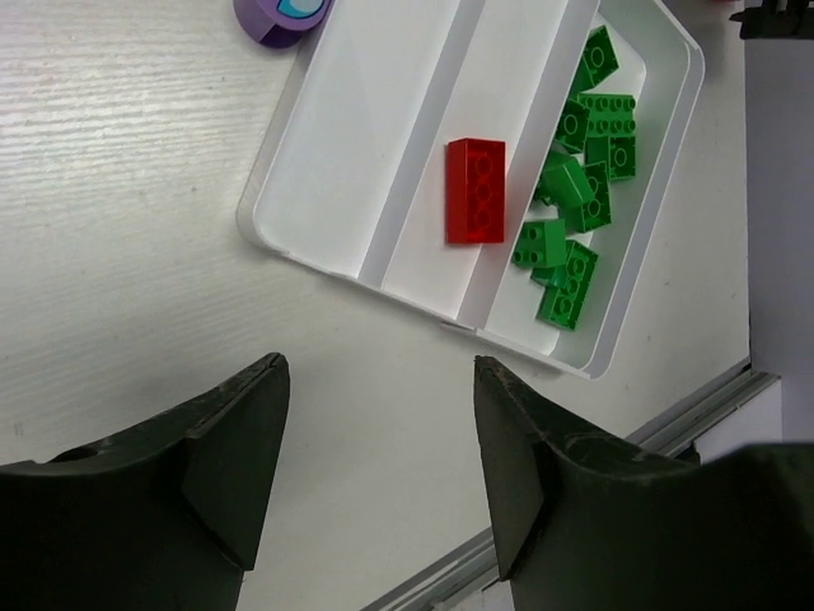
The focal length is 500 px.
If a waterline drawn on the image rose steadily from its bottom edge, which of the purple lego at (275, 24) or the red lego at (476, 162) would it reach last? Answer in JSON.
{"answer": "the purple lego"}
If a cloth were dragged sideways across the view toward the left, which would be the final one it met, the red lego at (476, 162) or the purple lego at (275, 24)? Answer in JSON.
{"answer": "the purple lego"}
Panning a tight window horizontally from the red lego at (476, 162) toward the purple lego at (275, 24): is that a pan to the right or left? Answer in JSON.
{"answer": "left"}
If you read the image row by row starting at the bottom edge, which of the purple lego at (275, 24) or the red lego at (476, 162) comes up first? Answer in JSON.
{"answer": "the red lego"}
